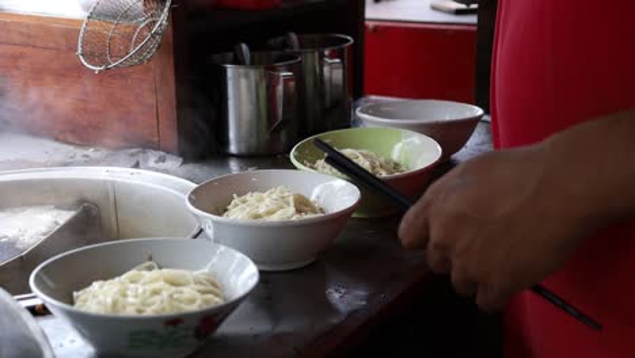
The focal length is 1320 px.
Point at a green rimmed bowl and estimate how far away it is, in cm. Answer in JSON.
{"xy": [384, 147], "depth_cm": 149.3}
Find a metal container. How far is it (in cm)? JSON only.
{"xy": [255, 102], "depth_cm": 153.3}
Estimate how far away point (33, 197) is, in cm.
150.9
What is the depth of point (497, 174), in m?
1.009
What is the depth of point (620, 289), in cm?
109.2
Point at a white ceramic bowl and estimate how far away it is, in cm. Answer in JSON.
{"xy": [276, 233], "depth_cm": 117.9}
